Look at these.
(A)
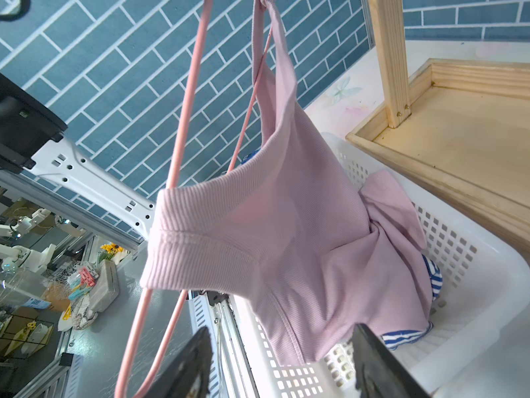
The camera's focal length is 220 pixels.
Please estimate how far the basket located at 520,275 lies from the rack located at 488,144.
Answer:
Estimated: 269 mm.
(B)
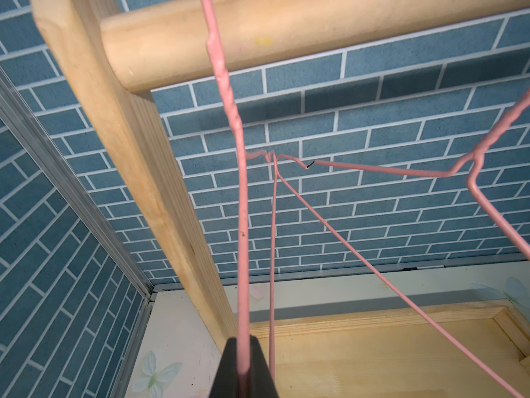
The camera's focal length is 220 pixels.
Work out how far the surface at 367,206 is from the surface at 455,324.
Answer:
297 mm or so.
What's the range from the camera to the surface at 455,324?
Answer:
Roughly 513 mm.
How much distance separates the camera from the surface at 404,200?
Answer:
539 mm.
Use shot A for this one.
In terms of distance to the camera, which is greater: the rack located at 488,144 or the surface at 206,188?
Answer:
The rack located at 488,144, I'd say.
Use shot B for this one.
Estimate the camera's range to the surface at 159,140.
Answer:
About 135 mm from the camera.
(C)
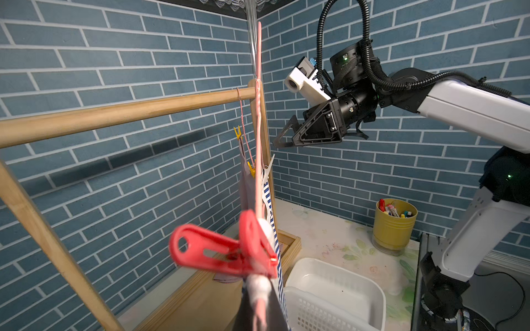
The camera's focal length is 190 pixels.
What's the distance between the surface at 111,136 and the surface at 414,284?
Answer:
They're about 983 mm apart.
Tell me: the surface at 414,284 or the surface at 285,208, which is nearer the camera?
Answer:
The surface at 414,284 sits closer.
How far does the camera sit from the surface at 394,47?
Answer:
Roughly 582 mm.
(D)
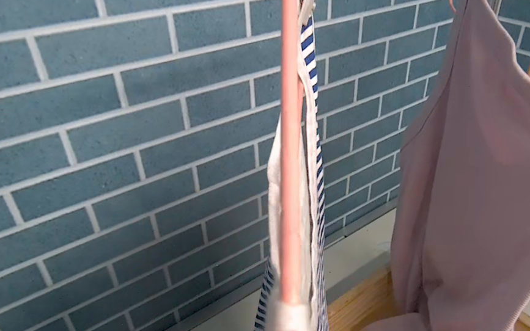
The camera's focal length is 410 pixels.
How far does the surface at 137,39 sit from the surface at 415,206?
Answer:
Roughly 343 mm in a straight line.
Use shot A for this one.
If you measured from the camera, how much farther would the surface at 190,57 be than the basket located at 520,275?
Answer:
416 mm behind.
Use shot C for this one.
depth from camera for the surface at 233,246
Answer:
That's 87 mm.
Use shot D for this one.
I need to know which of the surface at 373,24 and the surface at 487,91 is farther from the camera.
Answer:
the surface at 373,24
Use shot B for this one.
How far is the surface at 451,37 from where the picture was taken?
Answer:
367 mm.
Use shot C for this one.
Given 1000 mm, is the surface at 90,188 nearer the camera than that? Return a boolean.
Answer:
true
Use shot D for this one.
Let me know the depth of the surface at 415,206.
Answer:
I'd estimate 473 mm.
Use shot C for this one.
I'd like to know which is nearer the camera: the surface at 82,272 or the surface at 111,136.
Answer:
The surface at 82,272, by the look of it.
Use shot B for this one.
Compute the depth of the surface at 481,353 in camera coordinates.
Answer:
Close to 472 mm.
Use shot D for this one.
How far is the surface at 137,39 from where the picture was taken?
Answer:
Depth: 416 mm.
